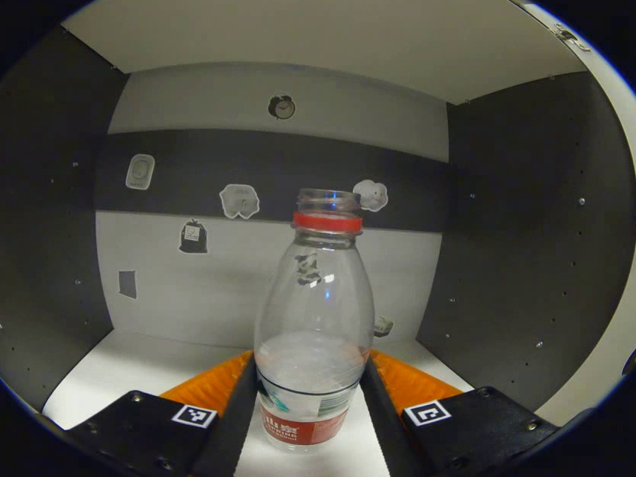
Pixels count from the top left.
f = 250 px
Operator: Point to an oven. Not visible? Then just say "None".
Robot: None
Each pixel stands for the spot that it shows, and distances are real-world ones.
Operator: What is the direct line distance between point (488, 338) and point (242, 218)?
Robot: 32.9 cm
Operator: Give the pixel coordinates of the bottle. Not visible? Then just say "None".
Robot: (313, 322)
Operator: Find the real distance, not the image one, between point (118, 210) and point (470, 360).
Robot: 48.9 cm
